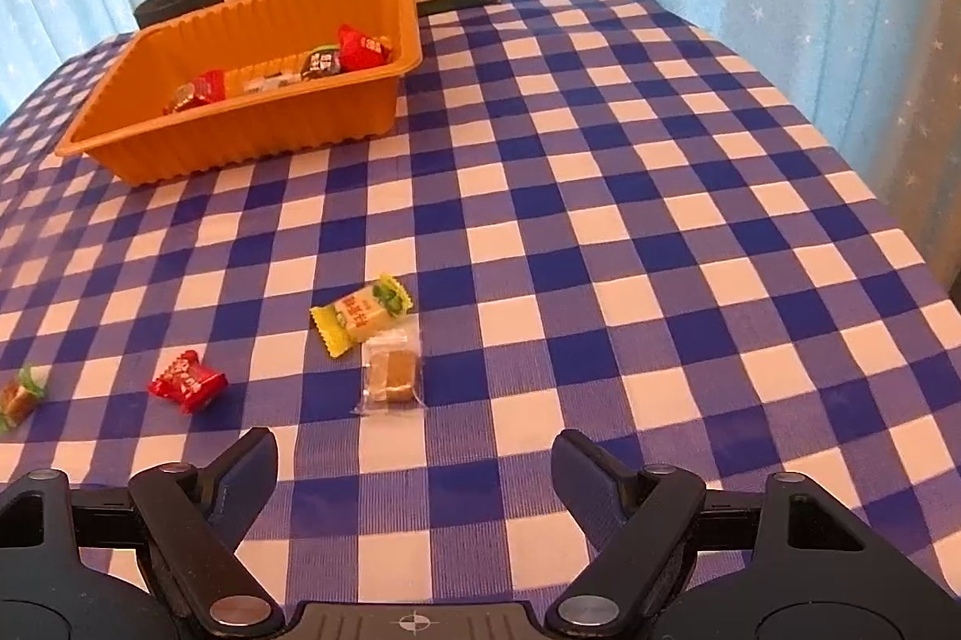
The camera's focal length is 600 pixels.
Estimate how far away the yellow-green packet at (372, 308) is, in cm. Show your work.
True span ~ 4.6 cm
Opposite edges: (320, 335), (406, 292)
Span in pixels = sqrt((406 - 320)**2 + (335 - 292)**2) = 96 px
Depth = focal length * true span / span in pixels = 600 * 4.6 / 96 = 28.8 cm
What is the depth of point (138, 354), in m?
0.303
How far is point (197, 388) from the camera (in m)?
0.258
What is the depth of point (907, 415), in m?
0.186
